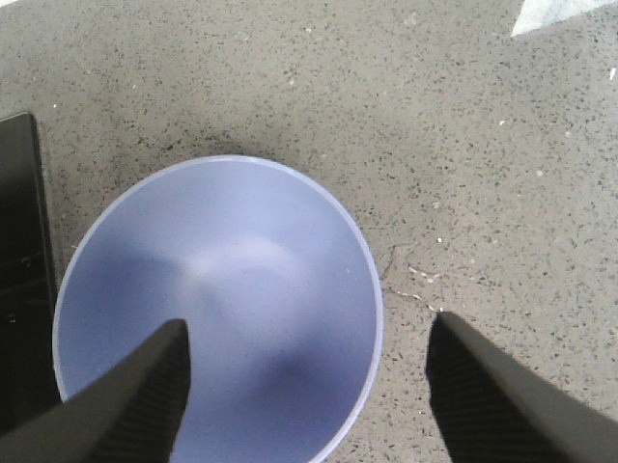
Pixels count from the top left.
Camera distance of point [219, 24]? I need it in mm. Roughly 356mm.
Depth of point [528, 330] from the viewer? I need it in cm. Roughly 26.4cm.
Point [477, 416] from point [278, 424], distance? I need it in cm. Roughly 16.6cm.
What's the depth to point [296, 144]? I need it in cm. Roughly 31.6cm.
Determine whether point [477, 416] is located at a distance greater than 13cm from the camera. No.
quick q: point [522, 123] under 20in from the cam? Yes.
